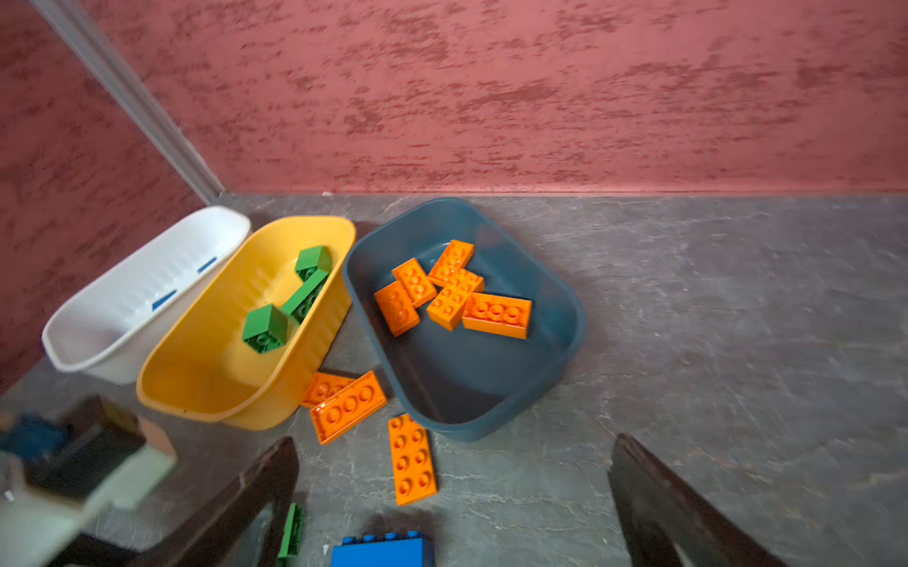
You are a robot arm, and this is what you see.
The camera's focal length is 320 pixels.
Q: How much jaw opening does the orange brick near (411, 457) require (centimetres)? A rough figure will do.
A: 3 cm
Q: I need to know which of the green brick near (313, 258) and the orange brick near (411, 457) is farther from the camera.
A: the green brick
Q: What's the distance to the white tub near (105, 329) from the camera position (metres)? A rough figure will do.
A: 0.44 m
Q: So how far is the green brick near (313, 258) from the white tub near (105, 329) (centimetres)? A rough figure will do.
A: 32 cm
